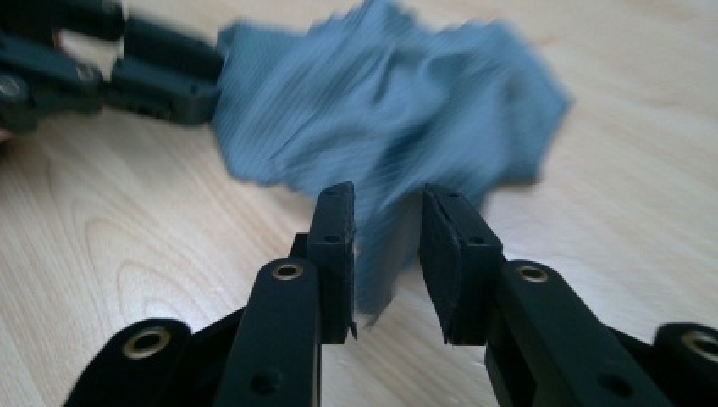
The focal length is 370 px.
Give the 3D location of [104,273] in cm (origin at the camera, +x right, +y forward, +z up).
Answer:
(-10.6, 15.3, -3.0)

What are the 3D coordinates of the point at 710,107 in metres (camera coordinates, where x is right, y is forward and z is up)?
(0.162, 0.169, 0.044)

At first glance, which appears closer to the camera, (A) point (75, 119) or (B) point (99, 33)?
(B) point (99, 33)

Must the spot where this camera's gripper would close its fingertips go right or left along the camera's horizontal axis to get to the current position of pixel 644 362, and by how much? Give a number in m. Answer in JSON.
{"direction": "right", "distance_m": 0.037}

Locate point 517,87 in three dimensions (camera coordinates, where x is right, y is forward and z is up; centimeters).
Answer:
(7.3, 16.9, 5.3)

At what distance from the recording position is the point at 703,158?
0.158 meters

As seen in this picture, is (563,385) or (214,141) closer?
(563,385)

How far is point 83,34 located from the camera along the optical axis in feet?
0.539

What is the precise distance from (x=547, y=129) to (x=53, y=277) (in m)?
0.225

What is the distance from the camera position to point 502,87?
0.498ft

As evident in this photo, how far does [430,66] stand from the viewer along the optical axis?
15.1 cm

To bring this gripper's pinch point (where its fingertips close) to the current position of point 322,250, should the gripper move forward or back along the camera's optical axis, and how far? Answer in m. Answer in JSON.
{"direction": "back", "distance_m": 0.040}

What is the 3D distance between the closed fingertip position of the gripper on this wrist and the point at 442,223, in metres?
0.031

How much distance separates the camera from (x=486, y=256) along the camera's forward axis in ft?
0.236

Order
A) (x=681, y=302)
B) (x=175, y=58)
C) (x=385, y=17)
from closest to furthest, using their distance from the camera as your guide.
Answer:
(x=681, y=302)
(x=175, y=58)
(x=385, y=17)

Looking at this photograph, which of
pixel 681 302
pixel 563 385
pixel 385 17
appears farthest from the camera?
pixel 385 17

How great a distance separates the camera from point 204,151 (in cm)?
17.7

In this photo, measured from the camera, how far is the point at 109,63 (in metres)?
0.208

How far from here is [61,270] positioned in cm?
15.5

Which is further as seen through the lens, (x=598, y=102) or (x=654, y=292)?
(x=598, y=102)

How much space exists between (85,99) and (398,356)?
0.147 m

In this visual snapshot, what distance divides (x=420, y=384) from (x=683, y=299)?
3.98 inches

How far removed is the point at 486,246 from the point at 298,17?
7.62 inches

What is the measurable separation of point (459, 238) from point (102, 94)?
0.142 m

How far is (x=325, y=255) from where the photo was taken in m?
0.072

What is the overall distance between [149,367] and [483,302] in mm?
60

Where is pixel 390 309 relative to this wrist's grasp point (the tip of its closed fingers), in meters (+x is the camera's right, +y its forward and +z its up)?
(0.003, 0.027, -0.034)
